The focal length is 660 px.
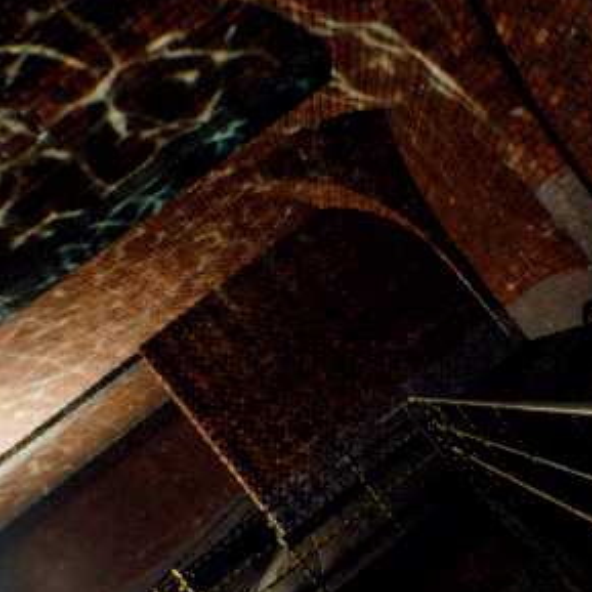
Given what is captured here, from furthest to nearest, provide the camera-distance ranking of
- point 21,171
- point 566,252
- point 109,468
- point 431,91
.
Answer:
point 109,468, point 566,252, point 431,91, point 21,171

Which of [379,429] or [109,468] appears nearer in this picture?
[379,429]

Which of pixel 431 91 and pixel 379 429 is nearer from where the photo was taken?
pixel 431 91

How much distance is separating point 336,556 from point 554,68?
6793 millimetres

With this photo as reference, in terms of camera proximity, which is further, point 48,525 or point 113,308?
point 48,525

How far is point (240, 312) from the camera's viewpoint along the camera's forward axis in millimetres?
10766

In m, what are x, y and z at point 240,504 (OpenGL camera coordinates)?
(-1.61, -6.50, -20.02)

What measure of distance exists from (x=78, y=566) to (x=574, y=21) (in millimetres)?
20410

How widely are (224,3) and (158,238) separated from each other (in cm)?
380

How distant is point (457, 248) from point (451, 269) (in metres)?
0.38

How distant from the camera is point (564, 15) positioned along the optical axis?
15.2 feet

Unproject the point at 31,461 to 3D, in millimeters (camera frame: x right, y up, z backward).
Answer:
(-5327, -3505, -14134)

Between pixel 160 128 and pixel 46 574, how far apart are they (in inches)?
731

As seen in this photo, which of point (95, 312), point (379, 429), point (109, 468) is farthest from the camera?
point (109, 468)

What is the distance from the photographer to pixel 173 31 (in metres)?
5.14

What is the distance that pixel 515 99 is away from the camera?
584 centimetres

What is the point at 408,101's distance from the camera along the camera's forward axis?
21.7ft

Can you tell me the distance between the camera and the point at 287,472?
1032 cm

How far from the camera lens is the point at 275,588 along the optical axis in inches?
371

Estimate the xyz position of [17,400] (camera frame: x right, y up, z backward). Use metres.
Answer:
(-3.87, -1.55, -9.88)

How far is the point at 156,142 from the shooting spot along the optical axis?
19.3ft

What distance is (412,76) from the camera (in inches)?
242

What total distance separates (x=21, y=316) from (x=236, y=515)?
14.0 meters
